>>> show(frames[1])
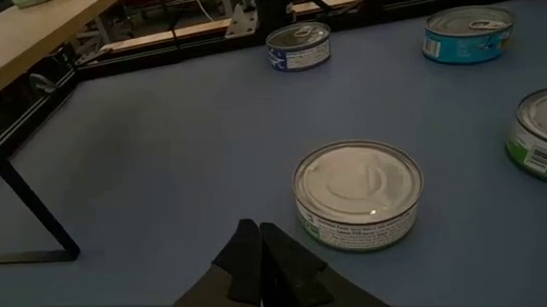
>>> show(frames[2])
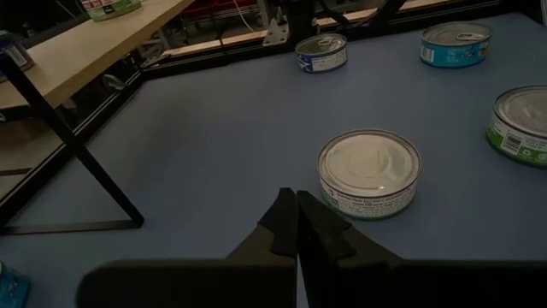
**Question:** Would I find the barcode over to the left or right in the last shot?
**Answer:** right

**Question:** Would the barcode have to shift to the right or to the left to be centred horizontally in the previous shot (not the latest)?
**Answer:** left

